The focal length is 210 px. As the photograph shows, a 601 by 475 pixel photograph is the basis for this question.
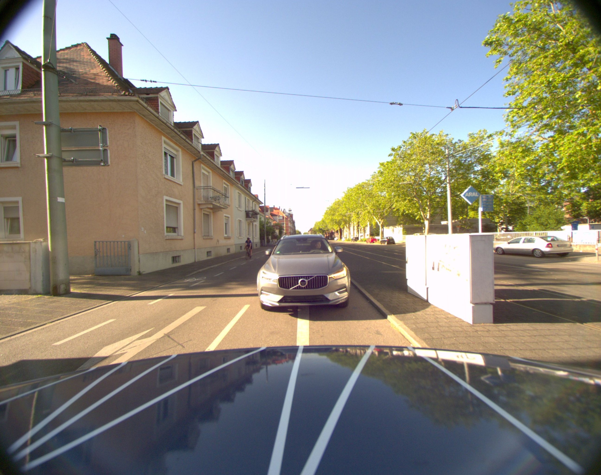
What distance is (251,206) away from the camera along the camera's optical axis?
29335 millimetres

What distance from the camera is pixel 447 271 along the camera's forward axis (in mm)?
3673

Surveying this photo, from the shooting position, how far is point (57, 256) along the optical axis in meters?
5.83

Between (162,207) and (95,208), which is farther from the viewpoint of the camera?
(162,207)

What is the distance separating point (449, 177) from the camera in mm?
24552

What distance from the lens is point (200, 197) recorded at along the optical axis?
14940mm

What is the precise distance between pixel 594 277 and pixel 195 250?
18.1 metres

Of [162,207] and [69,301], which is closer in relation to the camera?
[69,301]

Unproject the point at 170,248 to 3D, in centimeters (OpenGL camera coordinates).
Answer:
(-716, -49, -1148)

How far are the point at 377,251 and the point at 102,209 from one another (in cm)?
2010

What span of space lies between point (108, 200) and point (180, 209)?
11.7 feet

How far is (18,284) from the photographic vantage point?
5.80 metres

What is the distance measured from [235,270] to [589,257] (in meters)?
21.2

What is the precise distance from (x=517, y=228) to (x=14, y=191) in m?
41.2

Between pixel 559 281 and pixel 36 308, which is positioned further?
pixel 559 281

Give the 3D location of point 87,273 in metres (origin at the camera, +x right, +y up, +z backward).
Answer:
(-9.34, -1.45, -9.22)

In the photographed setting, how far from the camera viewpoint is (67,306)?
5.53 meters

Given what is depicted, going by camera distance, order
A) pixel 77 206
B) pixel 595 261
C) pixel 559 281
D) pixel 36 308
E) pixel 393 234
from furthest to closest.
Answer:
pixel 393 234, pixel 595 261, pixel 77 206, pixel 559 281, pixel 36 308

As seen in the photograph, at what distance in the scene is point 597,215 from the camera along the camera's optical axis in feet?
133

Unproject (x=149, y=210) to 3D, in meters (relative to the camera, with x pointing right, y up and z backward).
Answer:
(-7.23, 1.38, -10.02)

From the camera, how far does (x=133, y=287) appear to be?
7698 mm

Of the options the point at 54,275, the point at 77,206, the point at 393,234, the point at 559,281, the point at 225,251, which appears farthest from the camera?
the point at 393,234

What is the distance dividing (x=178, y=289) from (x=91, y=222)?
5796mm
